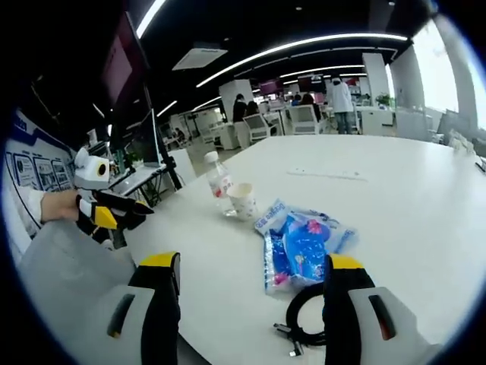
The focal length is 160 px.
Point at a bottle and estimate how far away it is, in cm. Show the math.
Position in the image: (218, 175)
Endpoints: (210, 187), (231, 180)
Size in pixels = √((231 - 210)² + (187 - 180)²) = 22 px
Actual size ≈ 5.7 cm
Depth = focal length × actual size / size in pixels = 160 × 5.7 / 22 = 41.5 cm
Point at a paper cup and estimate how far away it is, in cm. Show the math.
Position in the image: (240, 193)
Endpoints: (238, 184), (246, 220)
Size in pixels = √((246 - 238)² + (220 - 184)²) = 37 px
Actual size ≈ 9.3 cm
Depth = focal length × actual size / size in pixels = 160 × 9.3 / 37 = 40.2 cm
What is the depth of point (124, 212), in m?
0.255
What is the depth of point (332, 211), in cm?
34.2
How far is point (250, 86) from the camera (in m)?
5.330
